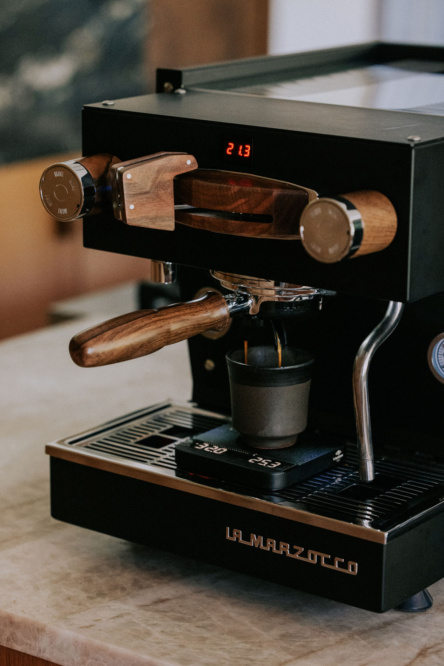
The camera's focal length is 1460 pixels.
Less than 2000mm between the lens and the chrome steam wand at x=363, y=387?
yes
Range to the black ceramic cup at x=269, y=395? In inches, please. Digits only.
47
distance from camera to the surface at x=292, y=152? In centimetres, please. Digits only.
109
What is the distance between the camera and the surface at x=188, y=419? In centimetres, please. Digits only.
133
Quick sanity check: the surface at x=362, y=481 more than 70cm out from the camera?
yes
